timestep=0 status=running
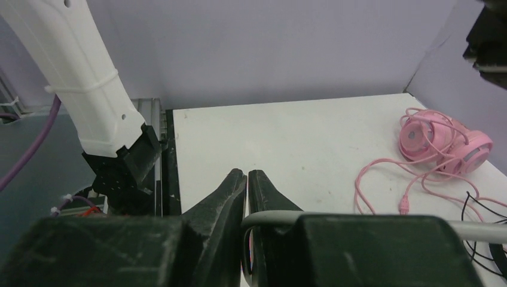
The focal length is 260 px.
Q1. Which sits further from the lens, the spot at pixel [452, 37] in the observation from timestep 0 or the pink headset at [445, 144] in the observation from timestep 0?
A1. the spot at pixel [452, 37] in the observation from timestep 0

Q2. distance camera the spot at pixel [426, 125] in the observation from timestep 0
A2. 52.5 cm

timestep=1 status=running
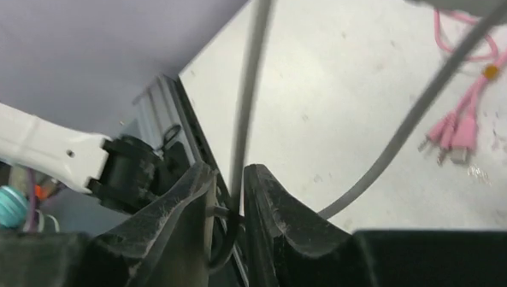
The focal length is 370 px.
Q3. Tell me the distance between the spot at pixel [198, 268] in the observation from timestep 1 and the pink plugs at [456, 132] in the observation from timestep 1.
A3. 30.5 cm

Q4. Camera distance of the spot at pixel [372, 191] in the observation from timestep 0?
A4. 50.1 cm

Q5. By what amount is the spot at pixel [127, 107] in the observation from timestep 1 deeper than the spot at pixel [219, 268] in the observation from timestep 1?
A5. 29.8 cm

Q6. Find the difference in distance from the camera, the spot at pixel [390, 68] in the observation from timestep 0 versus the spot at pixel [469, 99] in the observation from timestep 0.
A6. 10.3 cm

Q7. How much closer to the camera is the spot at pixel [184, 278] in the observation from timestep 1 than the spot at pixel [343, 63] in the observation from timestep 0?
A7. 61.3 cm

